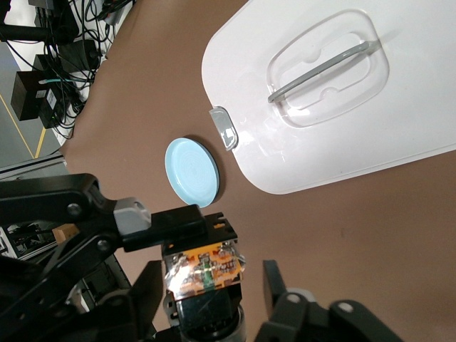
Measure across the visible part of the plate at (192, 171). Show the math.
Real size ≈ 18.4 cm
Opposite edges: (176, 140), (208, 205)
Size in pixels = √((208 - 176)² + (205 - 140)²) = 72 px
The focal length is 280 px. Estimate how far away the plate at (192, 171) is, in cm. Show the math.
Depth = focal length × real size / size in pixels = 280 × 18.4 / 72 = 71.6 cm
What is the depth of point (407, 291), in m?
0.471
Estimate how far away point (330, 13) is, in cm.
27.6
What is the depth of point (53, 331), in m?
0.095
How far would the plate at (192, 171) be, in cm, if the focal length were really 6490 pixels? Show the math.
Depth = focal length × real size / size in pixels = 6490 × 18.4 / 72 = 1658.6 cm
